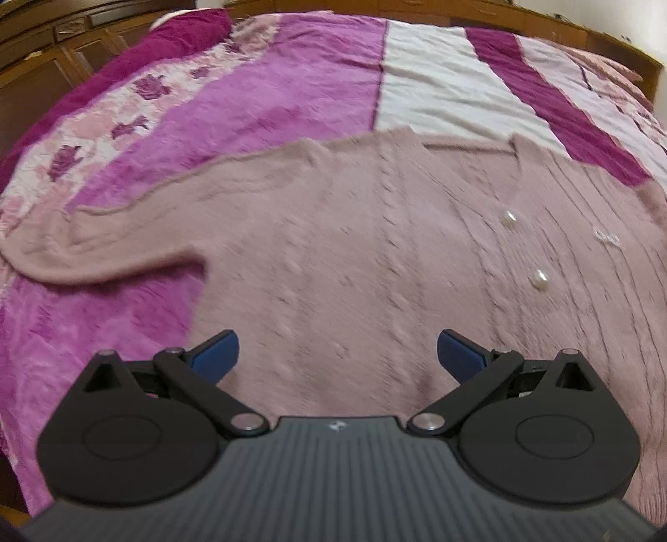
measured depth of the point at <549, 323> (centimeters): 16.1
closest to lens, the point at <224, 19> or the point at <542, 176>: point at <542, 176>
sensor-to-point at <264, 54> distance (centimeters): 83.7
